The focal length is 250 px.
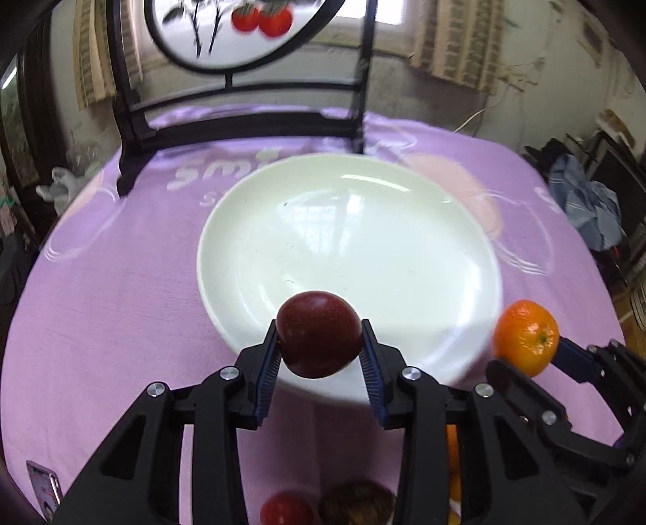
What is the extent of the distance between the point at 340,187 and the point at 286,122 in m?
0.13

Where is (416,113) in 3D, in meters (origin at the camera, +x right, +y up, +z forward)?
(0.392, 0.612, 0.808)

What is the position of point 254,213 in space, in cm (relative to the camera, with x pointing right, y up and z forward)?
(-6.2, 5.0, 22.8)

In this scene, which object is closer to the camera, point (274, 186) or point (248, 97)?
point (274, 186)

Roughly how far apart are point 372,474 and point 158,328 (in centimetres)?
19.1

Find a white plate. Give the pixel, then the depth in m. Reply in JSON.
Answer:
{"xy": [347, 226], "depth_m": 0.236}

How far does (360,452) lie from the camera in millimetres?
126

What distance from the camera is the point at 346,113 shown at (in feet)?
1.29

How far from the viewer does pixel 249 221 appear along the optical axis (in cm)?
22.2

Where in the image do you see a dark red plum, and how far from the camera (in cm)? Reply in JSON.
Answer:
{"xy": [319, 333], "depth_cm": 9.9}

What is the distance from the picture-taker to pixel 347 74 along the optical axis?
69.9 centimetres

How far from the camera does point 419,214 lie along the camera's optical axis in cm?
24.8

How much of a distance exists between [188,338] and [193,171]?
0.23 meters

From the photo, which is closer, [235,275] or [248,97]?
[235,275]

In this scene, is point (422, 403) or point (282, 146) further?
point (282, 146)

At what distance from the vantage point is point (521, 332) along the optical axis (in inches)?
3.51

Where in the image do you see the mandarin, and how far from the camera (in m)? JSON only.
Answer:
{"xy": [525, 337], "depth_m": 0.086}

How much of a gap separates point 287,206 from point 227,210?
0.06 m

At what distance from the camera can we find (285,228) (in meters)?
0.23

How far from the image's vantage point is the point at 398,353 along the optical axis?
9.2 centimetres
